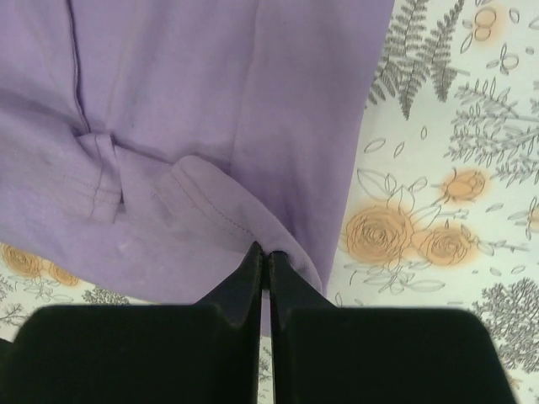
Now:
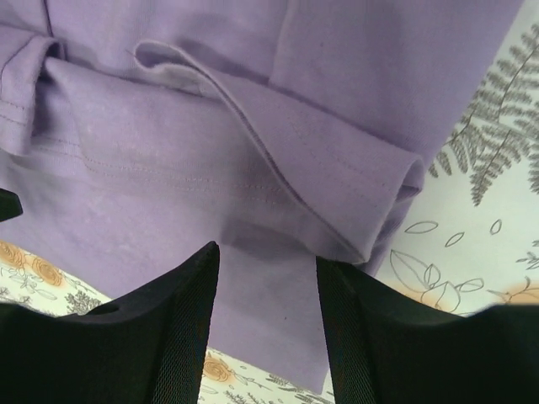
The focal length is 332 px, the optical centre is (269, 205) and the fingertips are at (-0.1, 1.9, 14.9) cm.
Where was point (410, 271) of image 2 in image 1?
[374, 184]
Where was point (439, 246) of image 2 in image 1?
[389, 158]
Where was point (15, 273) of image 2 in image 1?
[31, 283]
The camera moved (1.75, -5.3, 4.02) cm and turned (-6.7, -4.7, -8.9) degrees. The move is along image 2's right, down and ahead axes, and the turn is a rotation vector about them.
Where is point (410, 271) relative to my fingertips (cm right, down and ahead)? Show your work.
In image 1: (374, 184)
Lens distortion: small
Corrected for the turn = (374, 184) rotated by (6.7, 4.7, 8.9) degrees = (411, 163)
Disparity in y = 163 − 271 = -108 px
Pixels from centre = 163 − 205 = -42 px
Depth = (focal length × move down − pixels from centre × move ahead) / disparity = (332 × (-5.3) − (-42) × 4.02) / (-108) = (-1759.6 − (-168.84)) / (-108) = -1590.76 / (-108) = 14.7 cm
Right of the camera = (x − centre x) × depth / focal length = (410 − 269) × 14.7 / 332 = 6.2 cm
Down from the camera = (y − centre y) × depth / focal length = (271 − 205) × 14.7 / 332 = 2.9 cm
From the fingertips = (right, down, depth) − fingertips = (6.2, 2.9, 14.7) − (-0.1, 1.9, 14.9) = (6.3, 1.0, -0.2) cm
Would the fingertips close on that exact spot? no
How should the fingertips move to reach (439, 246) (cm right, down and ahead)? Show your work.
In image 1: (389, 158)
Lens distortion: small
Corrected for the turn = (389, 158) rotated by (6.7, 4.7, 8.9) degrees = (433, 138)
Disparity in y = 138 − 246 = -108 px
Pixels from centre = 138 − 205 = -67 px
Depth = (focal length × move down − pixels from centre × move ahead) / disparity = (332 × (-5.3) − (-67) × 4.02) / (-108) = (-1759.6 − (-269.34)) / (-108) = -1490.26 / (-108) = 13.8 cm
Right of the camera = (x − centre x) × depth / focal length = (439 − 269) × 13.8 / 332 = 7.1 cm
Down from the camera = (y − centre y) × depth / focal length = (246 − 205) × 13.8 / 332 = 1.7 cm
From the fingertips = (right, down, depth) − fingertips = (7.1, 1.7, 13.8) − (-0.1, 1.9, 14.9) = (7.2, -0.2, -1.1) cm
Would the fingertips close on that exact spot? no
